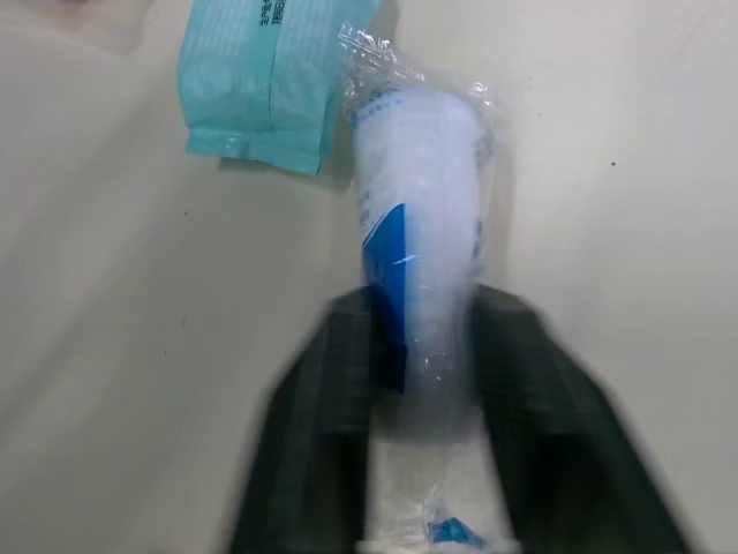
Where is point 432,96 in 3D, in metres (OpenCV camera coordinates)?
(0.014, -0.041, 0.102)

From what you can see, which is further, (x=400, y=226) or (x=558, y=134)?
(x=558, y=134)

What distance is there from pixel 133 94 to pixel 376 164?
0.099 meters

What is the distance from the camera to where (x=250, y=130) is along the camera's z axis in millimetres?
122

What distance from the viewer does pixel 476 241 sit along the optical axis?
95mm

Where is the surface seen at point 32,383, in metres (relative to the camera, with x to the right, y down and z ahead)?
(-0.089, 0.028, 0.119)

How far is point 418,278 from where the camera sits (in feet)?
0.284

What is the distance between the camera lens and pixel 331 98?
119 mm

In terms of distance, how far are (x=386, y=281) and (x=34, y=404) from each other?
10.1 centimetres

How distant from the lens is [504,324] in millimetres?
76

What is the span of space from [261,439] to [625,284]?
99 millimetres

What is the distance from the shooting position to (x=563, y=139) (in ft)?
0.425

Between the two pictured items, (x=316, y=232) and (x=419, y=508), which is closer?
(x=419, y=508)

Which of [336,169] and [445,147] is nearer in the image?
[445,147]

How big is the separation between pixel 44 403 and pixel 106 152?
75 mm

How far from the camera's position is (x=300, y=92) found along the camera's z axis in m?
0.116

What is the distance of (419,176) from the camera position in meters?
0.094

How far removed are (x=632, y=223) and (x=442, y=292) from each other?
7.0 cm

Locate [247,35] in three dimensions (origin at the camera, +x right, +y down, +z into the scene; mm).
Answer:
(-32, -64, 117)

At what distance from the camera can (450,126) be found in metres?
0.100

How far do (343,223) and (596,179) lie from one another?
0.237 feet
